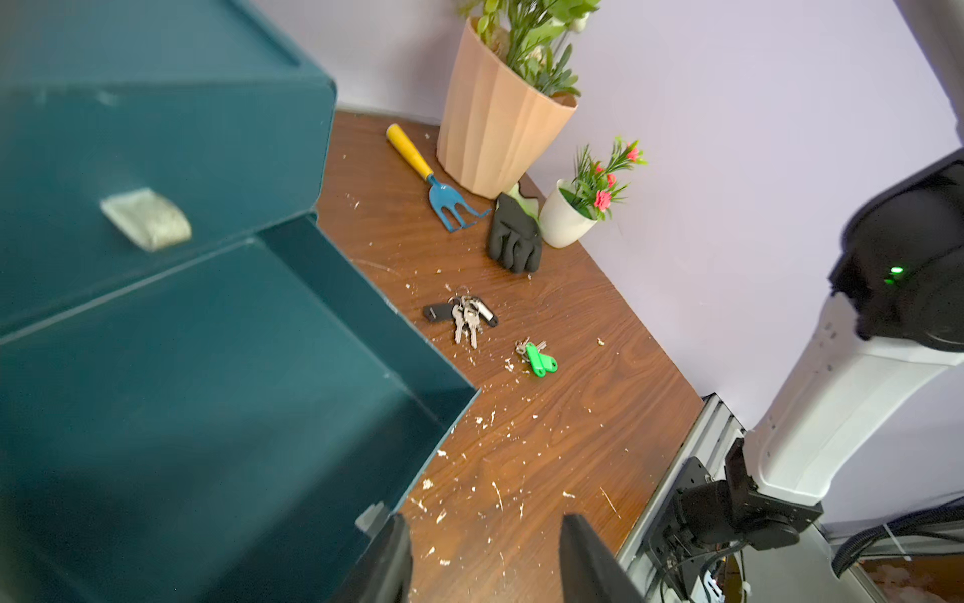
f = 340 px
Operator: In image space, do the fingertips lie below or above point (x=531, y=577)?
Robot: above
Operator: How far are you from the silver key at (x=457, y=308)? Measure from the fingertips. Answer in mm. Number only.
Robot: 347
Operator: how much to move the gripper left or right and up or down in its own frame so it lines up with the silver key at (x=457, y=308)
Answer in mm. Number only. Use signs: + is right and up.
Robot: (-33, -89)
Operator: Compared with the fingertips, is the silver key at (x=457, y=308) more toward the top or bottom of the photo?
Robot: top
